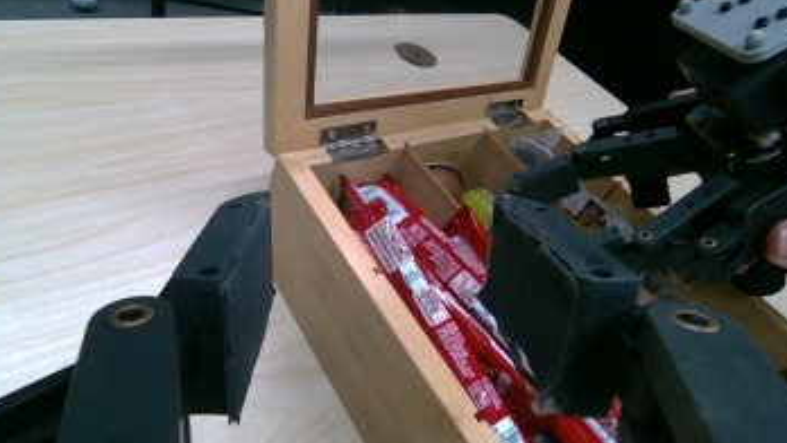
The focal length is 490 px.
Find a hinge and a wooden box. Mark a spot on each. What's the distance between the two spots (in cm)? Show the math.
Hinge: at (353, 143), depth ≈ 27.4 cm
Wooden box: at (349, 91), depth ≈ 27.0 cm
Gap in the image plane ≈ 2.8 cm
Depth gap = 27.4 - 27.0 = 0.4 cm
Distance = √(gap in the image plane² + depth gap²) = √(2.8² + 0.4²) = 2.8 cm
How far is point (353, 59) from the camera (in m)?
0.26
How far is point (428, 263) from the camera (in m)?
0.24
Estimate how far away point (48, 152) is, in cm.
30.3
